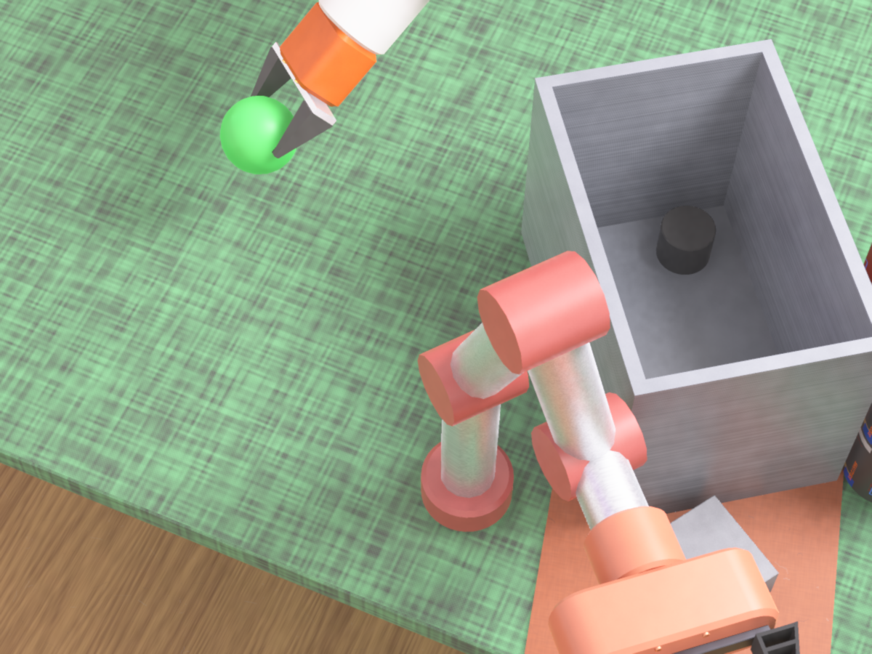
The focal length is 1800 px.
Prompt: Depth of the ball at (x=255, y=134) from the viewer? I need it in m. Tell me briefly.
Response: Close to 1.51 metres.

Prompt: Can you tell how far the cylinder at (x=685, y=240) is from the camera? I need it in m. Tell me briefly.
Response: Depth: 1.59 metres.

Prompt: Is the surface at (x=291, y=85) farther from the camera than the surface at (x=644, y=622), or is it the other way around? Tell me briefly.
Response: I think the surface at (x=291, y=85).

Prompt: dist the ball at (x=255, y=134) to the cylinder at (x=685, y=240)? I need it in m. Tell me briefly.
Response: roughly 0.39 metres

